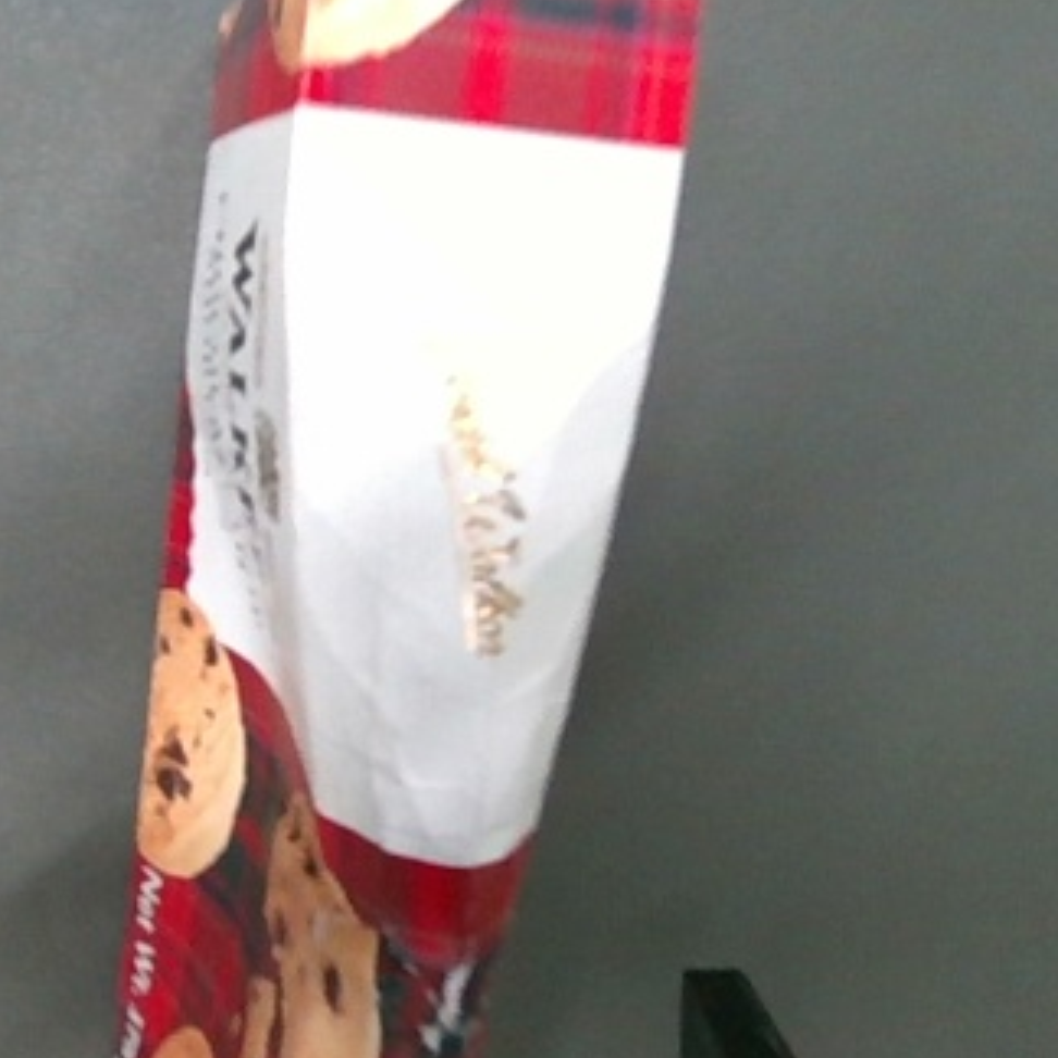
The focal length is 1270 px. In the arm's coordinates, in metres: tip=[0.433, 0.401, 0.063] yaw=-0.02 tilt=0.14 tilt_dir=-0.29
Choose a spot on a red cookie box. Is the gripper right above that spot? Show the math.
Red cookie box: at (390, 618)
Where the gripper would land: (300, 977)
Offset right in the picture: about 0.010 m
Offset up in the picture: about 0.051 m
Picture right, in the arm's axes = (cos(yaw), sin(yaw)) = (cos(-0.02), sin(-0.02)) = (1.000, -0.020)
Picture up, in the arm's axes = (-sin(yaw), cos(yaw)) = (0.020, 1.000)
Move = offset right * picture right + offset up * picture up = 0.010 * (1.000, -0.020) + 0.051 * (0.020, 1.000) = (0.011, 0.051) m
New position = tip + move = (0.433, 0.401) + (0.011, 0.051) = (0.444, 0.452) m
Distance to move = sqrt(0.011^2 + 0.051^2) = 0.052 m
Lined up (within 0.02 m)? 0.052 >= 0.02, so no
